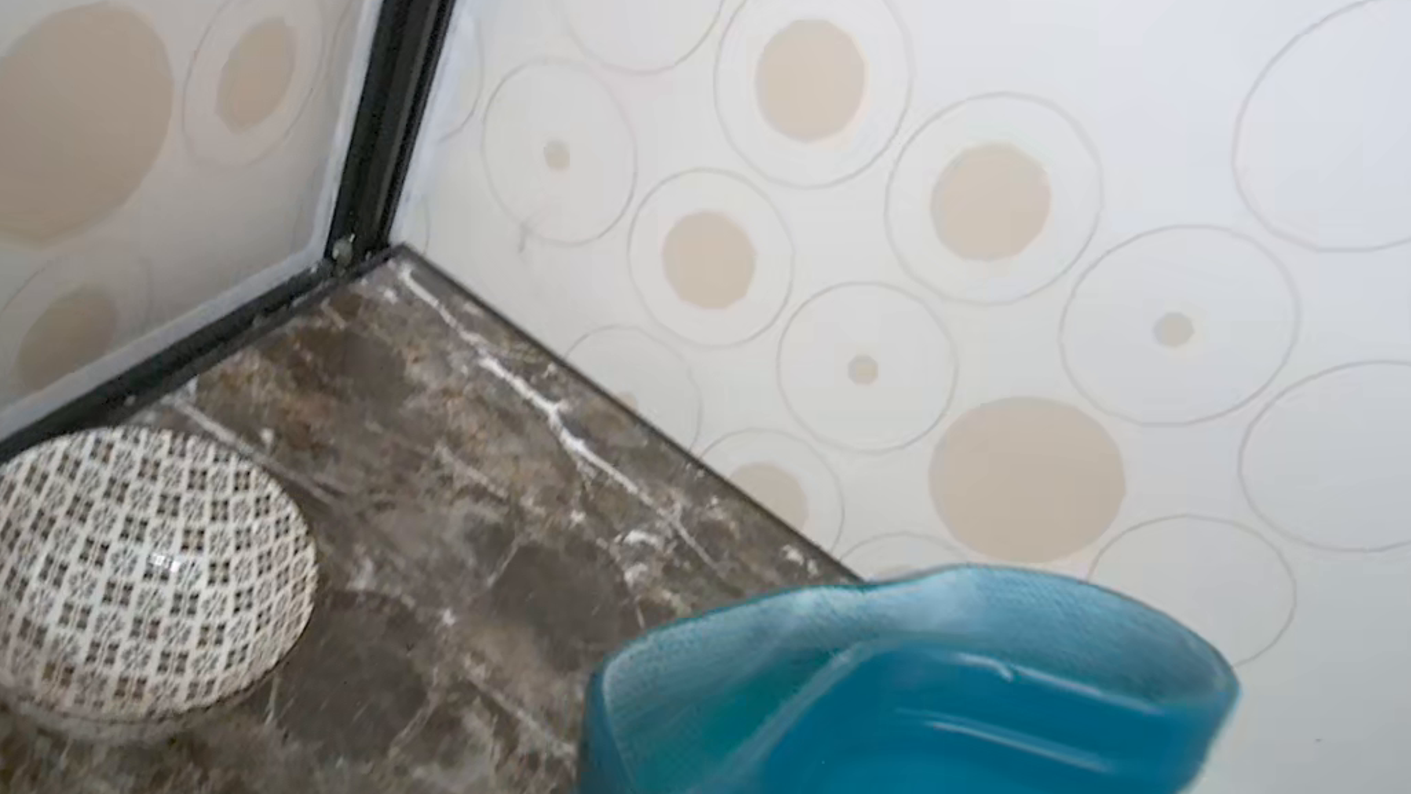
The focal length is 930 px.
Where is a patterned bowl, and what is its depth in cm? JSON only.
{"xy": [123, 570], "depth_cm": 36.5}
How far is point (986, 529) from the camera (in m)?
0.571
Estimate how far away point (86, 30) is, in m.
0.369
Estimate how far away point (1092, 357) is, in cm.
50.0
